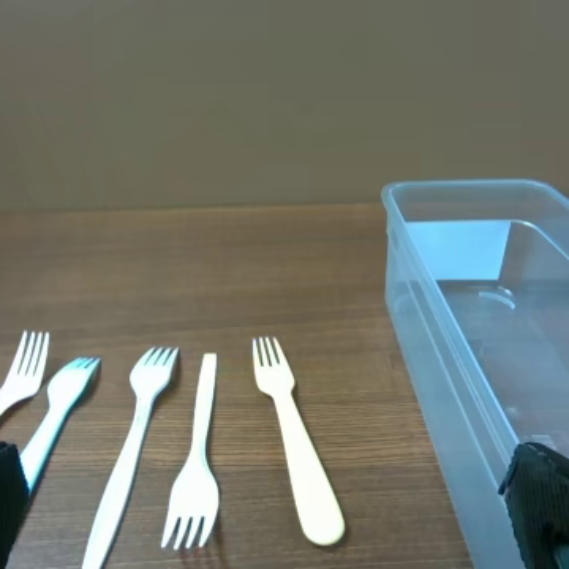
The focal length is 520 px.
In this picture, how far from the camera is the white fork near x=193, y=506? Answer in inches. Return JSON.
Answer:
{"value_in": 10.9}
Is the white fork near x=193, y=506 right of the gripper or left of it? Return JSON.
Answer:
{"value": "left"}
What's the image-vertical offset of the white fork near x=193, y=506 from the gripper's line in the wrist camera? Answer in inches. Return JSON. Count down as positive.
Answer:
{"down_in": 6.1}
